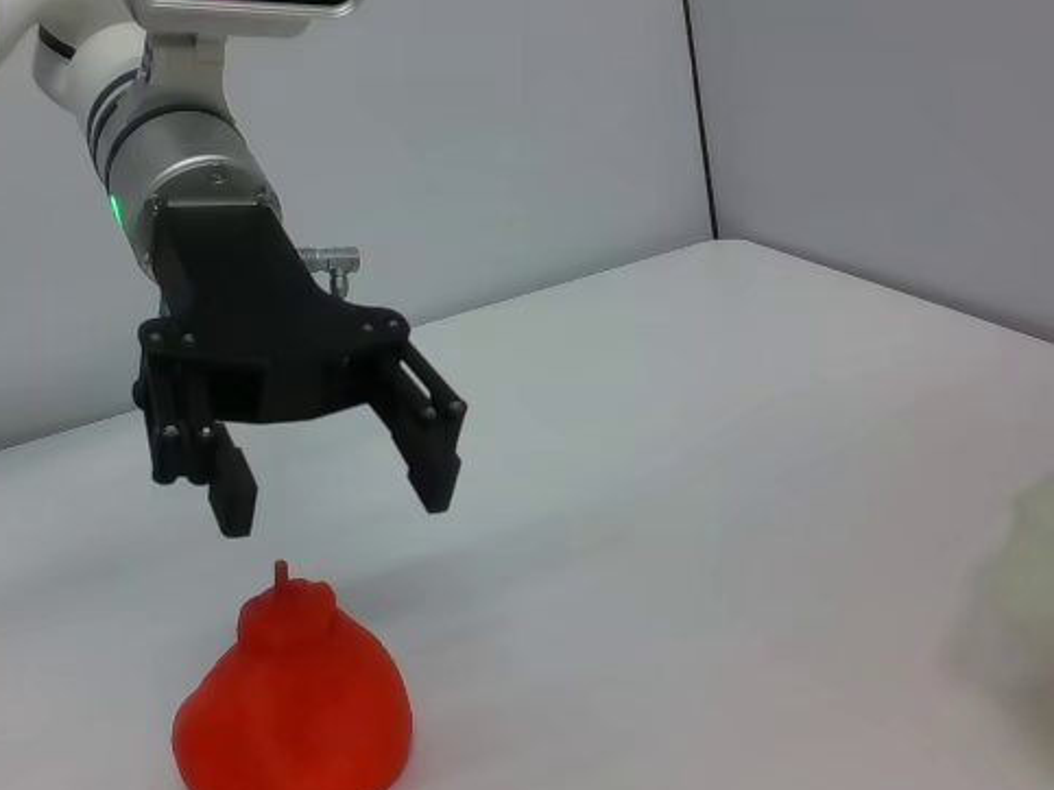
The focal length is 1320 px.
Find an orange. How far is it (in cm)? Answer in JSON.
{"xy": [291, 721], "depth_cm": 44.5}
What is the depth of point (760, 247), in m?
0.957
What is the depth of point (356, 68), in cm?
89.2
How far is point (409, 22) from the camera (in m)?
0.895
